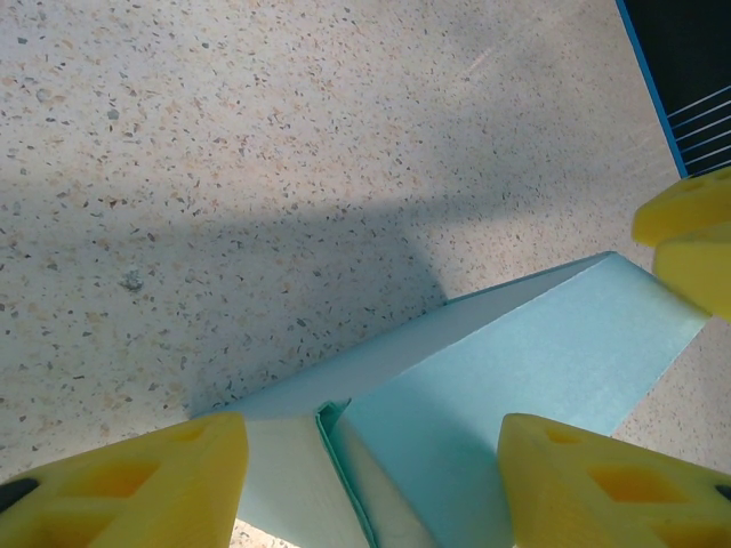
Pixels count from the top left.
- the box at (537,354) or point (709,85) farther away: Point (709,85)
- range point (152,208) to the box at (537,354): 15.5 cm
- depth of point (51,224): 16.0 cm
